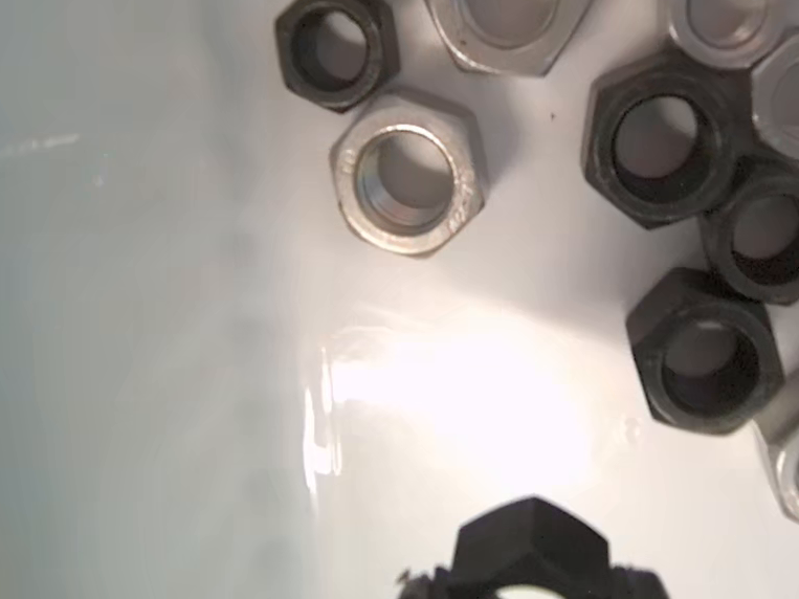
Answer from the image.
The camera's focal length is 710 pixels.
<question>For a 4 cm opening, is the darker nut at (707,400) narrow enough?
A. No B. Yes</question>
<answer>B</answer>
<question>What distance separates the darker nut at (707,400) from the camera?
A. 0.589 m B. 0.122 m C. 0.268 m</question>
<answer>B</answer>
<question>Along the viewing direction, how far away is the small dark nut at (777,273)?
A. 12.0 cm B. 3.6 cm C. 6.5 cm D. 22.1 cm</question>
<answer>A</answer>
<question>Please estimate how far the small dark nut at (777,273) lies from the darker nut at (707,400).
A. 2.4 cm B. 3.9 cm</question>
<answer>A</answer>
